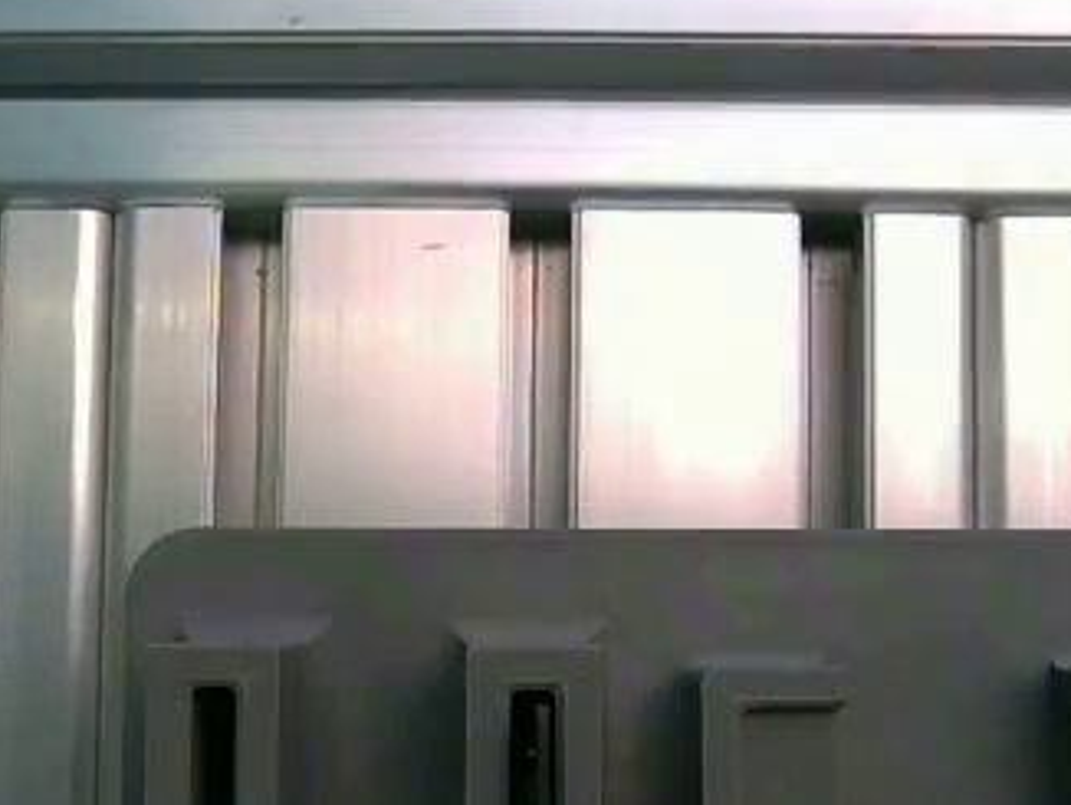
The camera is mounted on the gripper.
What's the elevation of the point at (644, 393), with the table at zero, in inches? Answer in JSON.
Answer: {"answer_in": 0.0}
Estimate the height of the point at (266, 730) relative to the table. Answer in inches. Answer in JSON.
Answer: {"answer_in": 1.1}
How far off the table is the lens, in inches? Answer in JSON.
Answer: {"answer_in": 6.9}
